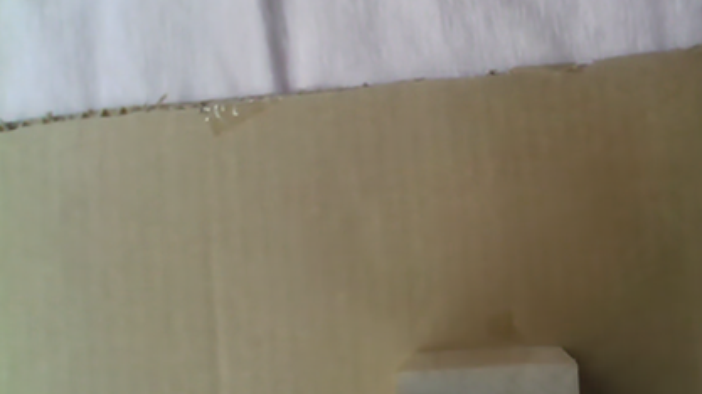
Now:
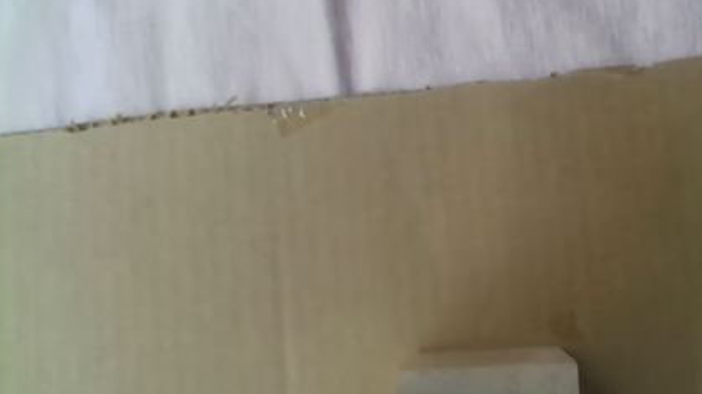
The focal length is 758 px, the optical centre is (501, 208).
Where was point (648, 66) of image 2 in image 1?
[589, 63]
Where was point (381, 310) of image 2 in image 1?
[317, 312]
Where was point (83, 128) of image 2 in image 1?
[12, 127]
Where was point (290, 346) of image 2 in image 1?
[224, 348]
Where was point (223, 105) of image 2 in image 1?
[154, 103]
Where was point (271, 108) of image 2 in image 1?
[204, 106]
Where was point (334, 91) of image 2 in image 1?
[269, 89]
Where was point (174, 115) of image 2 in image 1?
[105, 114]
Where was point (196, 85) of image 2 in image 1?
[128, 82]
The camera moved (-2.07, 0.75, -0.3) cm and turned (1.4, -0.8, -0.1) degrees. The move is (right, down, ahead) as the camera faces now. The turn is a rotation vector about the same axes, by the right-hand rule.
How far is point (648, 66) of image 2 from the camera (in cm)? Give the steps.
Match in image 1: (589, 63)
Lens distortion: small
Without the rotation = (589, 63) rotated by (-1.4, 0.8, 0.1) degrees = (600, 82)
Disparity in x = 600 - 648 = -48 px
Pixels from centre = 600 - 501 = 99 px
Depth = (focal length · move right - pixels from centre · move ahead) / disparity = (758 · (-2.07) - 99 · (-0.3)) / (-48) = (-1569.06 - (-29.7)) / (-48) = -1539.36 / (-48) = 32.1 cm
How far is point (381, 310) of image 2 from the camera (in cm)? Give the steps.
Match in image 1: (317, 312)
Lens distortion: small
Without the rotation = (317, 312) rotated by (-1.4, 0.8, 0.1) degrees = (327, 330)
Disparity in x = 327 - 381 = -54 px
Pixels from centre = 327 - 501 = -174 px
Depth = (focal length · move right - pixels from centre · move ahead) / disparity = (758 · (-2.07) - (-174) · (-0.3)) / (-54) = (-1569.06 - 52.2) / (-54) = -1621.26 / (-54) = 30.0 cm
